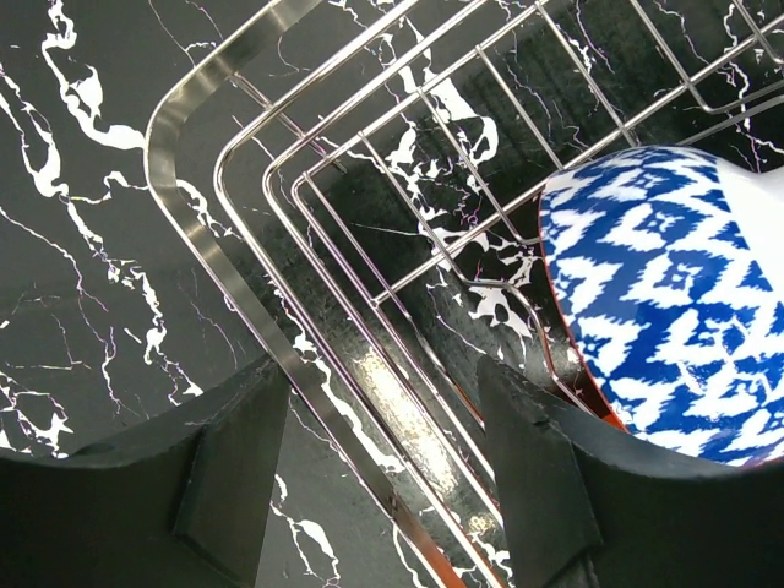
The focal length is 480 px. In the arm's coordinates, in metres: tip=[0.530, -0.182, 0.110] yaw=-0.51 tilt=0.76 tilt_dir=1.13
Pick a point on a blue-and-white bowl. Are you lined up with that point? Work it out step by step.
Blue-and-white bowl: at (663, 238)
Where the gripper would land if lowered straight down: (402, 316)
Error right in the image ≈ 0.070 m
Error up in the image ≈ 0.038 m
Image right, in the arm's axes = (cos(yaw), sin(yaw)) = (cos(-0.51), sin(-0.51)) = (0.873, -0.488)
Image up, in the arm's axes = (-sin(yaw), cos(yaw)) = (0.488, 0.873)
Move = error right × image right + error up × image up = 0.070 × (0.873, -0.488) + 0.038 × (0.488, 0.873) = (0.080, -0.001) m
New position = tip + move = (0.530, -0.182) + (0.080, -0.001) = (0.610, -0.183) m
Distance to move = √(0.080² + (-0.001)²) = 0.080 m
Lined up (within 0.02 m)? 0.080 ≥ 0.02, so no
